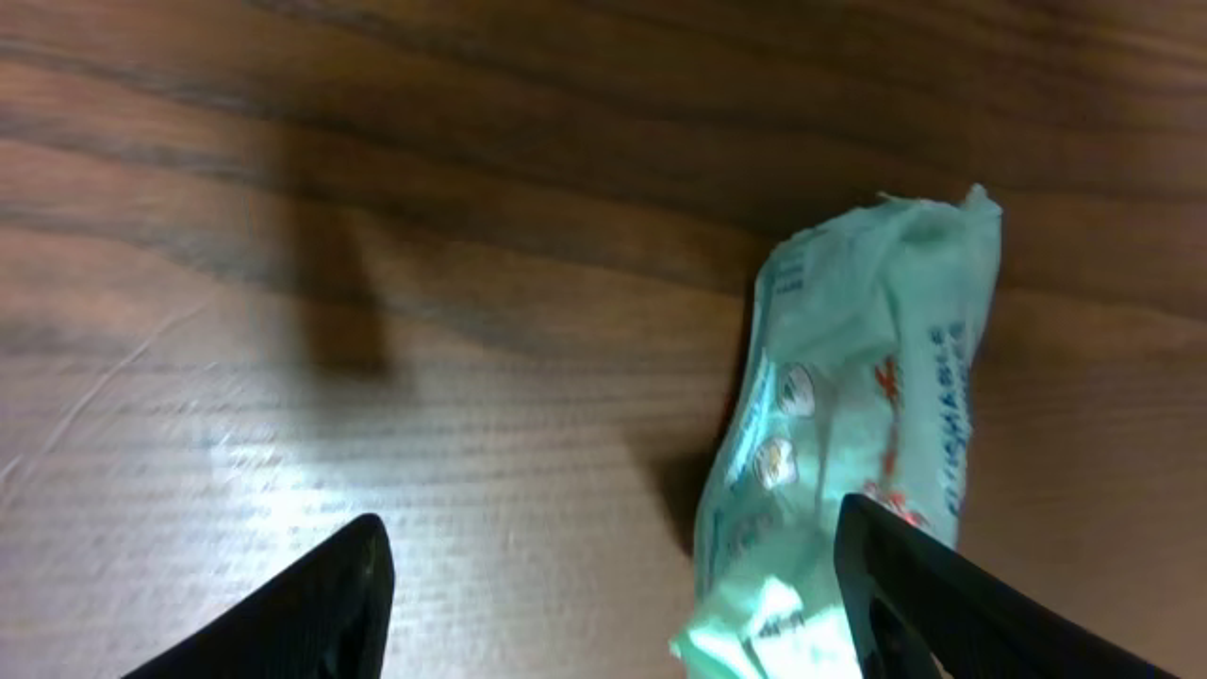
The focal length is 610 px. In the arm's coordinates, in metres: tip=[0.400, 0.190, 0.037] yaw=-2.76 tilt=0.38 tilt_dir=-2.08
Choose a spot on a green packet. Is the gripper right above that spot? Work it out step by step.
Green packet: pixel (874, 289)
Where the gripper would land: (540, 458)
Gap right in the picture: about 0.056 m
Gap up in the picture: about 0.039 m
Picture right, in the arm's axes = (cos(yaw), sin(yaw)) = (cos(-2.76), sin(-2.76)) = (-0.928, -0.372)
Picture up, in the arm's axes = (-sin(yaw), cos(yaw)) = (0.372, -0.928)
Move = gap right * picture right + gap up * picture up = 0.056 * (-0.928, -0.372) + 0.039 * (0.372, -0.928) = (-0.037, -0.057) m
Target = tip + move = (0.400, 0.190) + (-0.037, -0.057) = (0.363, 0.133) m
Length of the move = sqrt((-0.037)^2 + (-0.057)^2) = 0.068 m
Lined up (within 0.02 m)? 0.068 >= 0.02, so no
